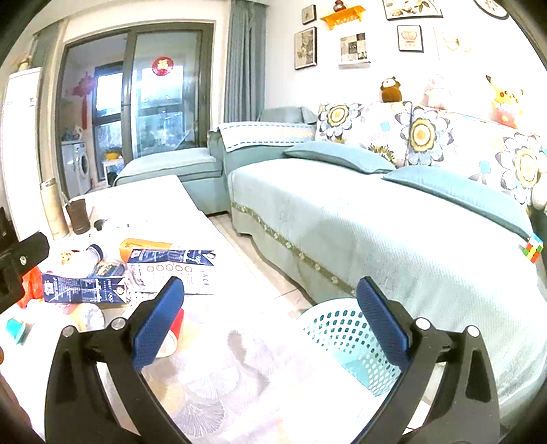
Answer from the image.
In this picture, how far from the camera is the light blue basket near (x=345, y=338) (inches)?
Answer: 18.7
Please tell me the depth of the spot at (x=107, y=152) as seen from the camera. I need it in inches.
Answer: 99.8
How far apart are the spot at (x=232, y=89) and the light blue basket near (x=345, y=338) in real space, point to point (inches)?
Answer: 97.6
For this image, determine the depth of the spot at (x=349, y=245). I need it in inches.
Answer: 20.6
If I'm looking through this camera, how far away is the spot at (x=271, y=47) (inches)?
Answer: 73.9
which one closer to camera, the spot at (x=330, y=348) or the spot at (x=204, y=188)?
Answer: spot at (x=330, y=348)
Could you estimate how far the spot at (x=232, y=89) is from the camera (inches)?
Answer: 79.7
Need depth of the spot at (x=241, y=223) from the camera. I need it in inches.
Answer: 45.9
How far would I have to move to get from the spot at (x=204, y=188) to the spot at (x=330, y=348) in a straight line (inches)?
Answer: 45.8
